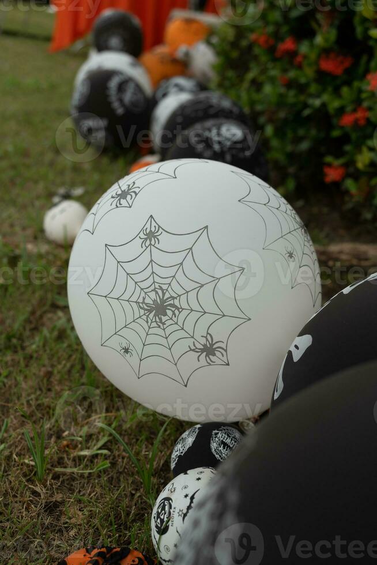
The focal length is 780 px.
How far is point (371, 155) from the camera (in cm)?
253.3
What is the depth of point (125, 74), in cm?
337.8
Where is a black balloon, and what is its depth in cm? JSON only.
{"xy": [221, 145], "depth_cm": 257.1}
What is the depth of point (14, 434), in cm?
208.7
